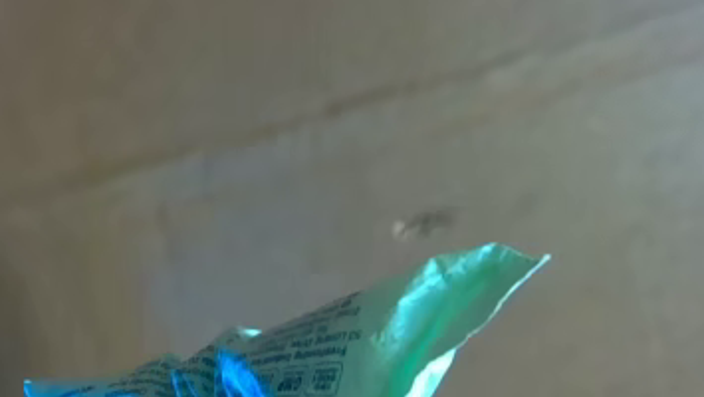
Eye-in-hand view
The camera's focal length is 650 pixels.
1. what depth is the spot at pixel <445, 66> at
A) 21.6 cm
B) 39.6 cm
A) 21.6 cm
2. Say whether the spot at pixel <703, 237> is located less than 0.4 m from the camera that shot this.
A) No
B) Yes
B) Yes
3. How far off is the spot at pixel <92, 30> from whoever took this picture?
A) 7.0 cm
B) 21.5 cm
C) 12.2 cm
B) 21.5 cm
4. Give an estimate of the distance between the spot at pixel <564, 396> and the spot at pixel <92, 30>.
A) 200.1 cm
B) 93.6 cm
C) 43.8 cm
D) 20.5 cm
D) 20.5 cm
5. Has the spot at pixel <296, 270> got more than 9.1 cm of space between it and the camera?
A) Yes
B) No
A) Yes
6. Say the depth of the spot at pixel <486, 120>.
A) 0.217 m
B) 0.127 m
A) 0.217 m
